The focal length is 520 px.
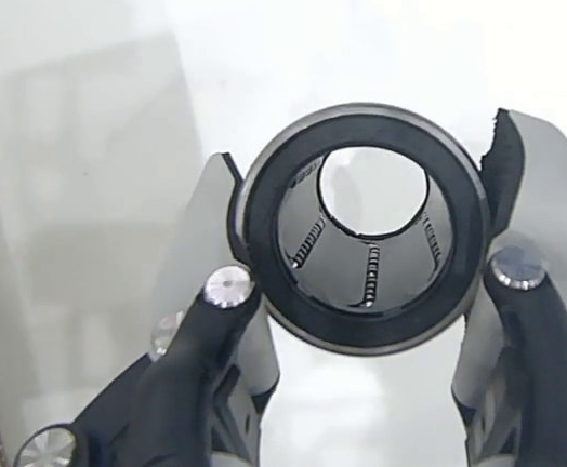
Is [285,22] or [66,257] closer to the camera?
[285,22]

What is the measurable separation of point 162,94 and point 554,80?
18.2 centimetres

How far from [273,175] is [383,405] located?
0.176 m

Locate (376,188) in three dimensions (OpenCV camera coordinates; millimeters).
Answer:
(40, -20, 234)

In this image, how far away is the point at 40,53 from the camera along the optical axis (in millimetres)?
263

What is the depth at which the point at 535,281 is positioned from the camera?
3.04 inches

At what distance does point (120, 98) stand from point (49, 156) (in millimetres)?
46

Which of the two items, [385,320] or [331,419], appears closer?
[385,320]

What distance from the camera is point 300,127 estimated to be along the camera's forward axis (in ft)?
0.335

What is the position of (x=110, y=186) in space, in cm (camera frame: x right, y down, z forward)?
(-8.3, -2.3, 26.4)

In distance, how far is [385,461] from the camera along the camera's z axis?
0.830ft

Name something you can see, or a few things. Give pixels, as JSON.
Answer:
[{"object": "black hollow bearing sleeve", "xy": [365, 240]}]

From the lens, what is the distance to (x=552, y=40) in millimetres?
202

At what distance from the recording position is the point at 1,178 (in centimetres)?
27.7

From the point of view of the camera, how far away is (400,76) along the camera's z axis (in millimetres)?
222

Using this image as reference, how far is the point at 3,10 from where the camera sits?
264 millimetres

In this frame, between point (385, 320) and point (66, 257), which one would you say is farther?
point (66, 257)
